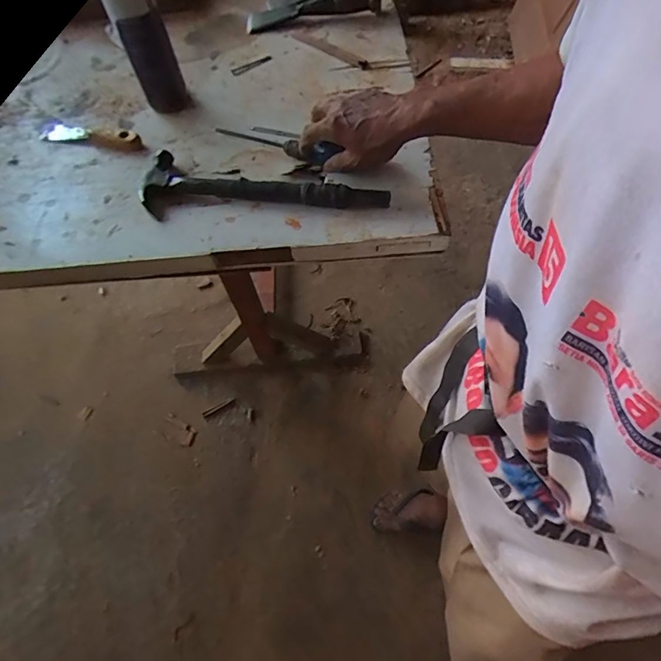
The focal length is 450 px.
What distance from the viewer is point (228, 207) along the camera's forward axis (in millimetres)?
597

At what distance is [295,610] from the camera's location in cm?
111.7

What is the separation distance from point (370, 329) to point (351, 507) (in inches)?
21.24

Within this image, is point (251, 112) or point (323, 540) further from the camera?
point (323, 540)

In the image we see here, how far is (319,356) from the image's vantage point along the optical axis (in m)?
1.404

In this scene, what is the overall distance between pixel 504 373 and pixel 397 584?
1.003 meters

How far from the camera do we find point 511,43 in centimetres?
203.2

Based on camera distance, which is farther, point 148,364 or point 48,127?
point 148,364

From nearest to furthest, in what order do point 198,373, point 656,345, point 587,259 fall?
point 656,345 → point 587,259 → point 198,373

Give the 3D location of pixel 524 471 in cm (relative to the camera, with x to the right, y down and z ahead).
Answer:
(15.9, 11.6, 37.0)

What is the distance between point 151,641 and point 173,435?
50.3 centimetres

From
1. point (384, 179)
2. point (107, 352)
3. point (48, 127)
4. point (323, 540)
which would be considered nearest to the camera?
point (384, 179)

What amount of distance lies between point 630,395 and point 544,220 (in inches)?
4.01

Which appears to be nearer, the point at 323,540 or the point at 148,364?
the point at 323,540

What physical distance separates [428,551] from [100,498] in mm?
907

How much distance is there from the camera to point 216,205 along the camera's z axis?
1.959 ft

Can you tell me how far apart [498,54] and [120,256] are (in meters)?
2.142

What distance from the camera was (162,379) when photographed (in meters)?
1.493

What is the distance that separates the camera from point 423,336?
1.486 metres

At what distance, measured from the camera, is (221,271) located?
23.29 inches

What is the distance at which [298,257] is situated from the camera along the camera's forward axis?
1.850 ft

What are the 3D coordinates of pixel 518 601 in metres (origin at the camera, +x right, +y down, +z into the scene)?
(0.194, 0.279, 0.465)

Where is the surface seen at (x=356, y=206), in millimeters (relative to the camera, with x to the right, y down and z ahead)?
(32, -156, 568)
